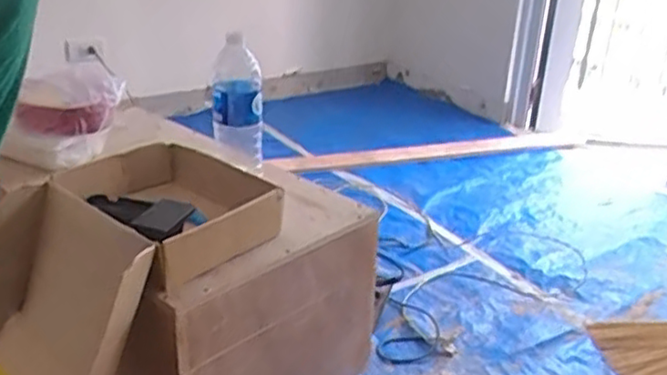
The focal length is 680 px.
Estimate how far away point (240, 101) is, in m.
1.047
